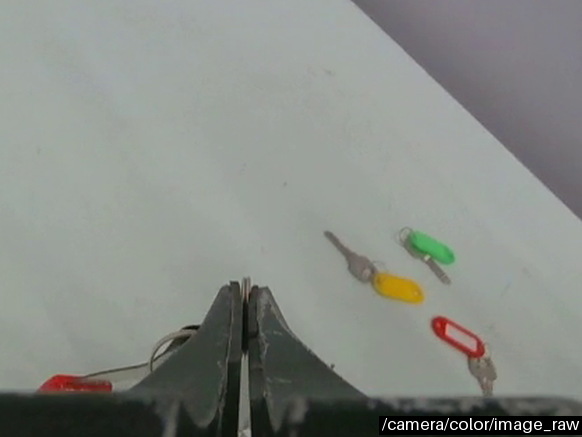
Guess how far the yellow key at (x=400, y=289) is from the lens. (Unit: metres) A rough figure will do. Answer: 0.45
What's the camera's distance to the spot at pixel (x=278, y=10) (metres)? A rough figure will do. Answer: 0.65
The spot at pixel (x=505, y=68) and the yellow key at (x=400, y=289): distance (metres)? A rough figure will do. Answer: 0.43
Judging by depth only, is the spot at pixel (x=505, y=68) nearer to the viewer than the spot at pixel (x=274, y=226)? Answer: no
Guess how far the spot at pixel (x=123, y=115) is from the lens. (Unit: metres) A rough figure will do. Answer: 0.43
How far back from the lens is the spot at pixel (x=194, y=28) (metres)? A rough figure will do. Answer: 0.55
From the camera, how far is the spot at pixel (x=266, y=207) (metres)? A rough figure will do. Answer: 0.44
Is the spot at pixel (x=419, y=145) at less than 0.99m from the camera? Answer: yes
